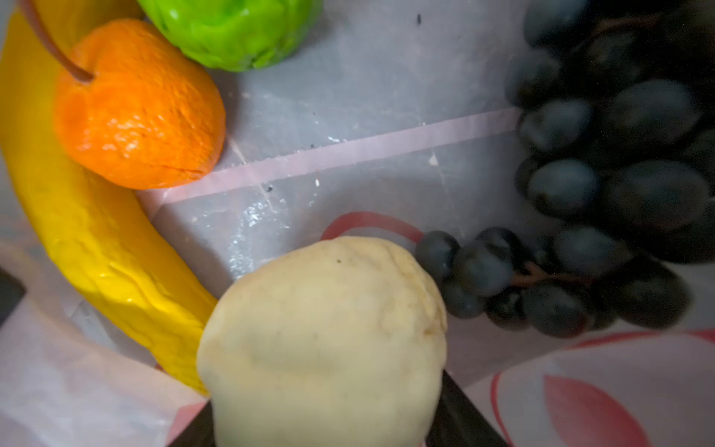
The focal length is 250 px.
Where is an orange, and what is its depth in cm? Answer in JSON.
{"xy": [140, 123], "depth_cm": 8.0}
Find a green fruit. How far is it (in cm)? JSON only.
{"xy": [234, 34], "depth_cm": 7.3}
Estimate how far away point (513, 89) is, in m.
0.09
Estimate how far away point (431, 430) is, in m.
0.07
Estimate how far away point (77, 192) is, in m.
0.09
